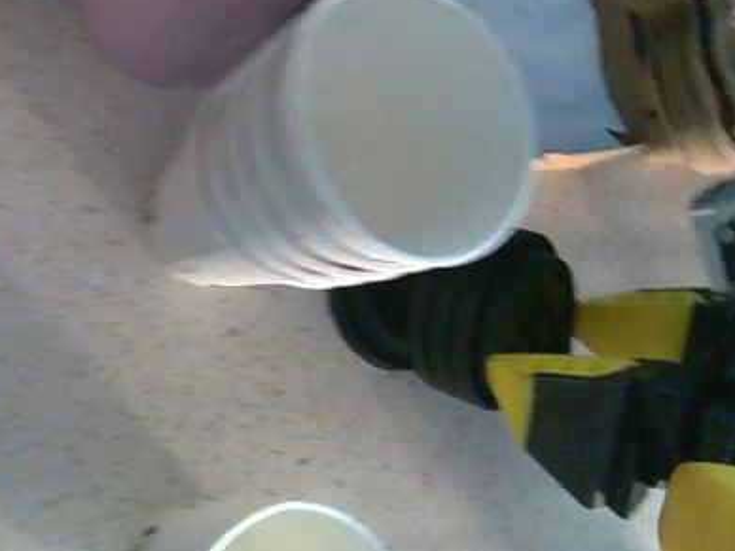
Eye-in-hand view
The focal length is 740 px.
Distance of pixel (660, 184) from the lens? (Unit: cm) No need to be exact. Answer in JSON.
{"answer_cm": 56}

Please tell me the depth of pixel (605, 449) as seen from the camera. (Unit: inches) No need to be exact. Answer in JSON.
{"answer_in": 12}

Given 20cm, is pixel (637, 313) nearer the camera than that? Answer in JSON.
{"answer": false}

